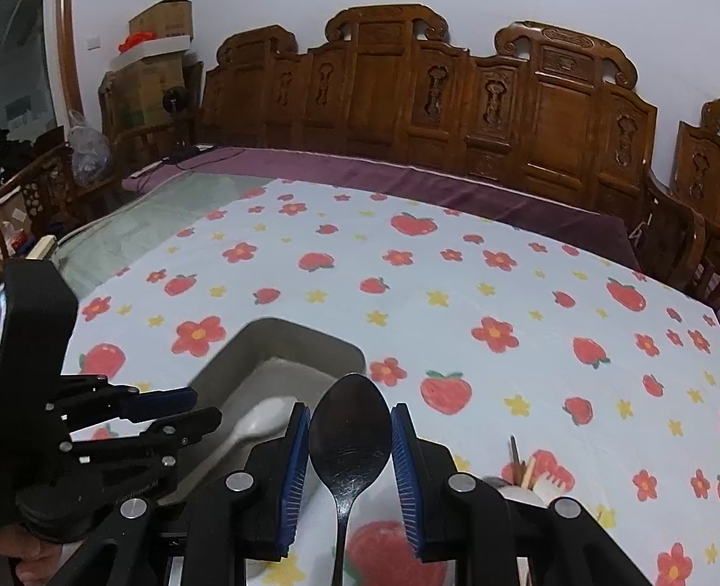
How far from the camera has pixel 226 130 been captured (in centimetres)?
165.2

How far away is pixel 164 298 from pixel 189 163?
127.9cm

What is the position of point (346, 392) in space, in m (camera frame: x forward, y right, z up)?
(0.129, -0.005, -0.037)

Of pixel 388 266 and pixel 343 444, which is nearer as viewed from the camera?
pixel 343 444

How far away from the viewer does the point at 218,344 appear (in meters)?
0.368

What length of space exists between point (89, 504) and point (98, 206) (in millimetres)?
1893

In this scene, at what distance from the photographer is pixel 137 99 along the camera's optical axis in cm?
139.1

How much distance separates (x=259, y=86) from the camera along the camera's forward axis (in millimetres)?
1474

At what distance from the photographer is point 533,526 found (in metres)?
0.063

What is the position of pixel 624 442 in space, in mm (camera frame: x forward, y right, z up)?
(256, 267, -139)

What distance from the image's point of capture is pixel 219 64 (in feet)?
5.006

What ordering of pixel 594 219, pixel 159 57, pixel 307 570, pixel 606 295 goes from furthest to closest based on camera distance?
pixel 159 57 > pixel 594 219 > pixel 606 295 > pixel 307 570

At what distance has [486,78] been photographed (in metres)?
1.041

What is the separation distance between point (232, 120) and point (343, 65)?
68.5cm

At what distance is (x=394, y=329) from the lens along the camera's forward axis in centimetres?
38.9

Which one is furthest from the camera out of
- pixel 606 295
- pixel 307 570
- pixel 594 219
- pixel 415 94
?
pixel 415 94

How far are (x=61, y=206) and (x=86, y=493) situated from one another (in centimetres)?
154.2

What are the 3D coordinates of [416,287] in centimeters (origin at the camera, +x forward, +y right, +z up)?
(45.1, 7.3, 0.7)

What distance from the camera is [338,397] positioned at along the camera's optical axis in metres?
0.127

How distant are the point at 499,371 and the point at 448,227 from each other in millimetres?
319

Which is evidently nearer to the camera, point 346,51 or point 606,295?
point 606,295

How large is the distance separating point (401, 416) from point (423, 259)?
412mm
